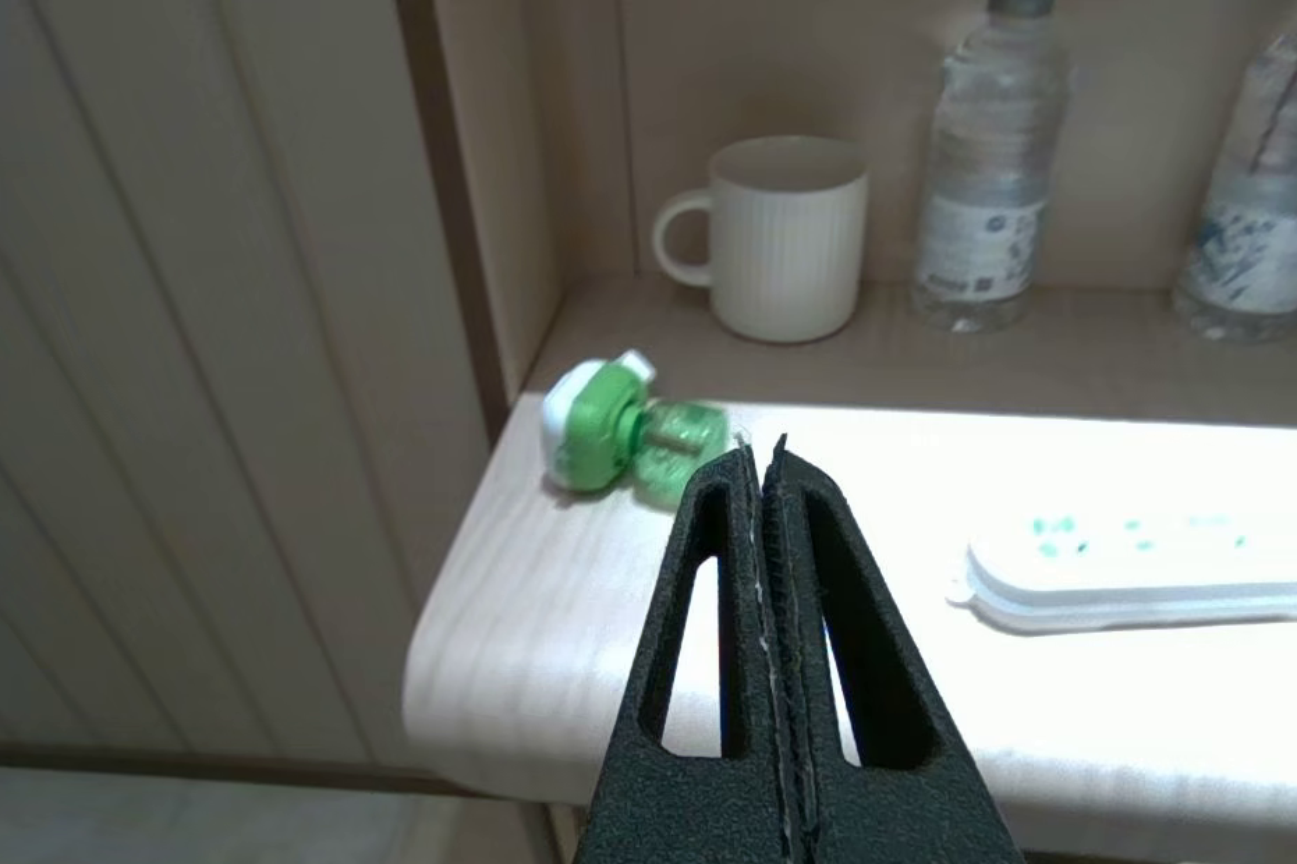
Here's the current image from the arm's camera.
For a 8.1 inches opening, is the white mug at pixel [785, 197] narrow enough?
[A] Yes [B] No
[A] Yes
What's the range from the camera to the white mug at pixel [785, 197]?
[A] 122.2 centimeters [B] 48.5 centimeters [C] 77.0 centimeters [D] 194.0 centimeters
[B] 48.5 centimeters
